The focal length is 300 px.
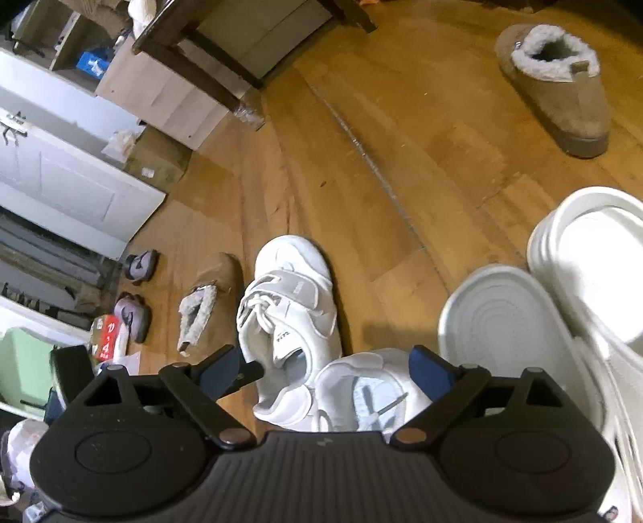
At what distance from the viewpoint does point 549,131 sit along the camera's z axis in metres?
0.226

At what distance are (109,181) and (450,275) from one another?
1439mm

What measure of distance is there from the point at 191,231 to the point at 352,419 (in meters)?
0.721

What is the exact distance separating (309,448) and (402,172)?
1.179ft

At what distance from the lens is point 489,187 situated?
269 millimetres

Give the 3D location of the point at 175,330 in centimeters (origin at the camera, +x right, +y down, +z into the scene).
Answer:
(-33.1, 11.8, 62.7)

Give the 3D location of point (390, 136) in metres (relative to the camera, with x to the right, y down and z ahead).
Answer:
(0.097, -0.201, 0.396)

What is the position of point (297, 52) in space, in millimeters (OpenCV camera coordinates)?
(-88, -805, 869)

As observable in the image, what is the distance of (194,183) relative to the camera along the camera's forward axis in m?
0.974

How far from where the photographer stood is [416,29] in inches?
18.26

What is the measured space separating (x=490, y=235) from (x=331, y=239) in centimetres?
20.5

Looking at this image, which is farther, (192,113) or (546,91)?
(192,113)

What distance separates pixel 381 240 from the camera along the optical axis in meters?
0.342

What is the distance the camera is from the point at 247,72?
0.896m

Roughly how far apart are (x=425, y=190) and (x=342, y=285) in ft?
0.479

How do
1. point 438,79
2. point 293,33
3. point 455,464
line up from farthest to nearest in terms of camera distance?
point 293,33, point 438,79, point 455,464

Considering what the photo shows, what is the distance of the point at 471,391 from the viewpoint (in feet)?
0.241

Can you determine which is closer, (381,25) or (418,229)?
(418,229)

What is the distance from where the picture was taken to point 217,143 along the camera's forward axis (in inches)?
38.55

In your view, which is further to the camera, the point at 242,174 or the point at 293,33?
the point at 293,33

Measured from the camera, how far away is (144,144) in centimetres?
103.4

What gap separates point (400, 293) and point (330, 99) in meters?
0.468

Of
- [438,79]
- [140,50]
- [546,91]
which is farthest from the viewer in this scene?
[140,50]
